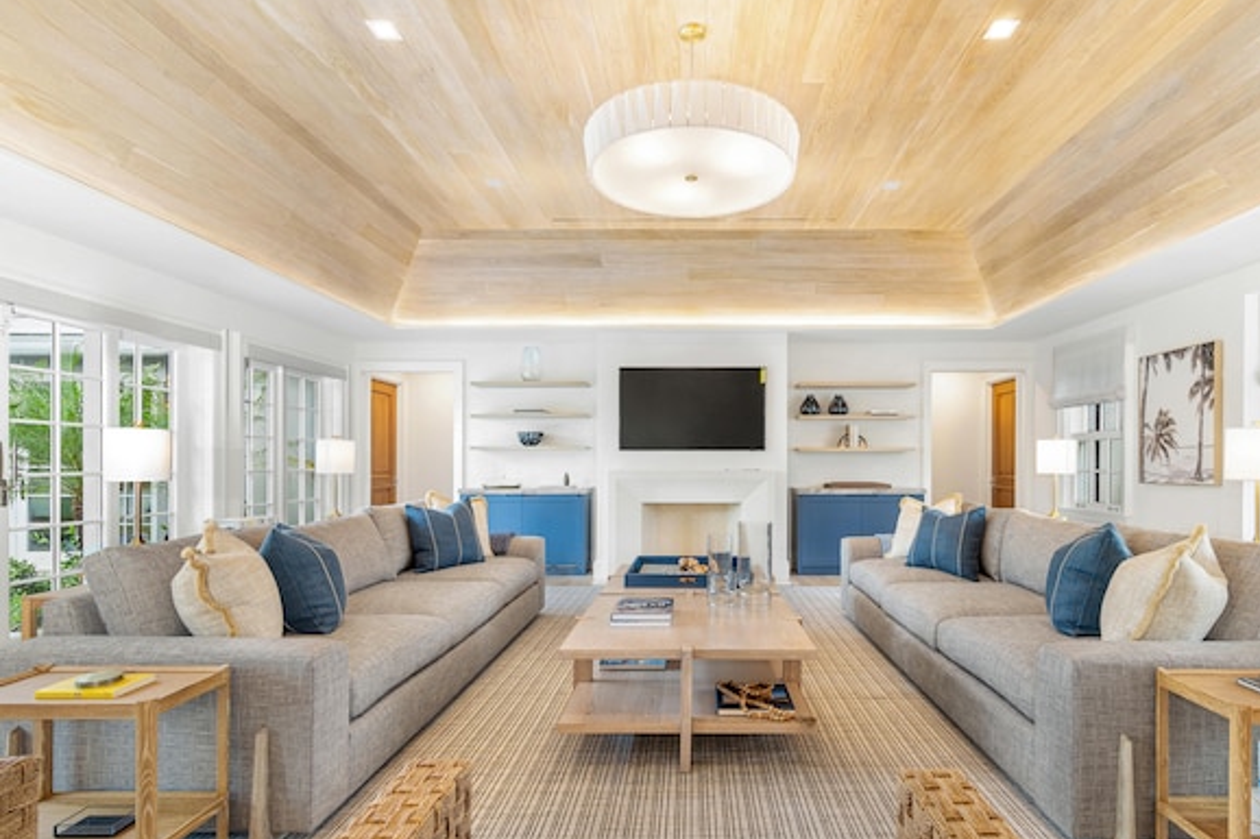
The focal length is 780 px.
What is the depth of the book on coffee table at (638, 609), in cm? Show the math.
Opposite edges: (611, 612), (673, 611)
Real size ≈ 26.5 cm
Size in the image = sqrt((673 - 611)^2 + (612 - 611)^2) = 62 px
Distance = focal length * real size / size in the image = 780 * 26.5 / 62 = 333.4 cm
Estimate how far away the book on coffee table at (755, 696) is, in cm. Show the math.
Opposite edges: (715, 698), (793, 700)
Real size ≈ 30.8 cm
Size in the image = sqrt((793 - 715)^2 + (700 - 698)^2) = 78 px
Distance = focal length * real size / size in the image = 780 * 30.8 / 78 = 308.0 cm
